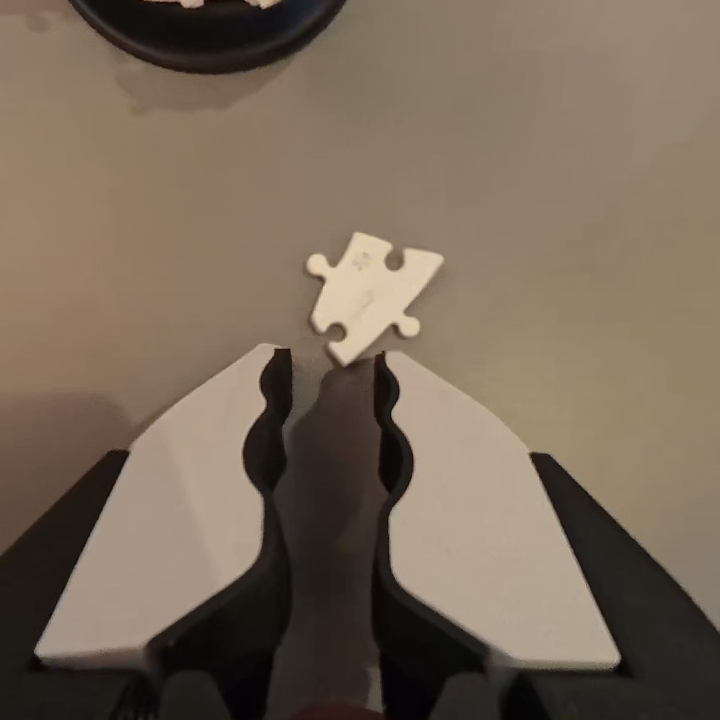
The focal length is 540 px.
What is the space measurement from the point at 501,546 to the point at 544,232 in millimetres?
111

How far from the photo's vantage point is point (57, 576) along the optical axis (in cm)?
6.6

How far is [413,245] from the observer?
0.16 meters

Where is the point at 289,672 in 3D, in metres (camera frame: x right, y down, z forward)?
(-0.019, 0.083, 0.134)

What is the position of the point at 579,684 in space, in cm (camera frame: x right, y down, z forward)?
(2.5, 3.7, 5.9)

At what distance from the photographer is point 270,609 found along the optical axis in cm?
6.8

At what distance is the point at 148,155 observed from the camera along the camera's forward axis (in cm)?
15.1

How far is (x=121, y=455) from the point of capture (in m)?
0.09

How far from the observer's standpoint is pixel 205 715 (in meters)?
0.05

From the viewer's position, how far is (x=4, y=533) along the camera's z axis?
5.17 inches

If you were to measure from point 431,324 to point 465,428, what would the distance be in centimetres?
5.8

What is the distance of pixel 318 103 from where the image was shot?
0.523ft

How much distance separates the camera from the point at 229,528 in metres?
0.07

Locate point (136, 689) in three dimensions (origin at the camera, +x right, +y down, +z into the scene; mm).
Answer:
(-25, 38, 57)

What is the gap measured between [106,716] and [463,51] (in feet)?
0.59
